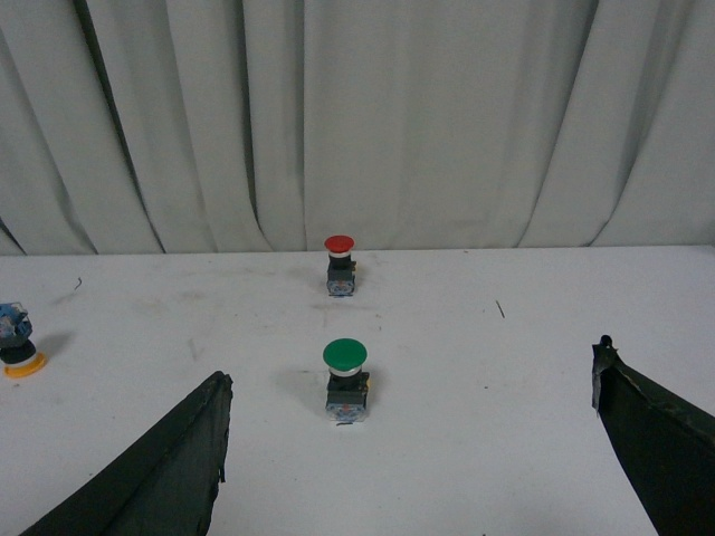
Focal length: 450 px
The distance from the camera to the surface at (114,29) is 19.8 inches.
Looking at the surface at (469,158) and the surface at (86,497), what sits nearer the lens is the surface at (86,497).
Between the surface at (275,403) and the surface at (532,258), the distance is 17.5 inches.
